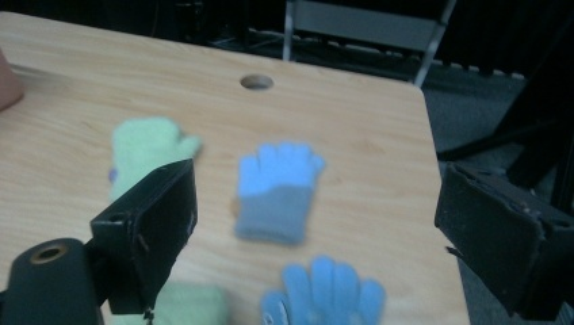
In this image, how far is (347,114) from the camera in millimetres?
398

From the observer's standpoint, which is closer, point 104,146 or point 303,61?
point 104,146

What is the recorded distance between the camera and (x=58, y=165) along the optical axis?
0.292 metres

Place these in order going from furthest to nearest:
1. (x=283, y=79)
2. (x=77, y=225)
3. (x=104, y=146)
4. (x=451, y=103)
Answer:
(x=451, y=103) > (x=283, y=79) > (x=104, y=146) > (x=77, y=225)

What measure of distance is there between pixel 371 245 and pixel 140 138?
24.7cm

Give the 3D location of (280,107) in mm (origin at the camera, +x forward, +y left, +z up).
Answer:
(397, 8, 73)

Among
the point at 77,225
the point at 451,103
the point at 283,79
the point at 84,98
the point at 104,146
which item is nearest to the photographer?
the point at 77,225

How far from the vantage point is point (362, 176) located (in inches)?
12.35

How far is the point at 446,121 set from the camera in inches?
58.91

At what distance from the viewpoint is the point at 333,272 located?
225mm

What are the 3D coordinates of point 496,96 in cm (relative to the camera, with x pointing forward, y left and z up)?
(173.1, -124.3, 38.7)

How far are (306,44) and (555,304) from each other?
213.7cm

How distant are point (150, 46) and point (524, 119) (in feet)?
4.221

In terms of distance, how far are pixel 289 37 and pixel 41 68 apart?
1377 mm

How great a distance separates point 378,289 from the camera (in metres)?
0.221

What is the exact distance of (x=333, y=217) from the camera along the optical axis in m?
0.273

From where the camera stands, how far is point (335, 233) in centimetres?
26.0

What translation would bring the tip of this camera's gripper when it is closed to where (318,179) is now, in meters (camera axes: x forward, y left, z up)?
(0.194, -0.025, -0.011)

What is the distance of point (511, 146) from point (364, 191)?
4.563ft

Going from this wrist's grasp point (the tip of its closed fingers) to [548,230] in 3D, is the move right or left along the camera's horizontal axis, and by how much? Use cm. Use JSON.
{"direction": "right", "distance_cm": 4.4}

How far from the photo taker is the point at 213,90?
16.44 inches

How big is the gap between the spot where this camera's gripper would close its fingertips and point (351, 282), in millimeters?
142

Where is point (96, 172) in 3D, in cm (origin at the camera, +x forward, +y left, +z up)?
(28.9, 18.8, -1.0)

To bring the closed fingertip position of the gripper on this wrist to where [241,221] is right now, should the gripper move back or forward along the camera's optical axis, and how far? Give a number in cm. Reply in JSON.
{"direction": "forward", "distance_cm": 13.1}

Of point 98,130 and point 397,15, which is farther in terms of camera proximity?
point 397,15

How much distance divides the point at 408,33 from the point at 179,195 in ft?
5.489

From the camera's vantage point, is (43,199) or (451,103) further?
(451,103)
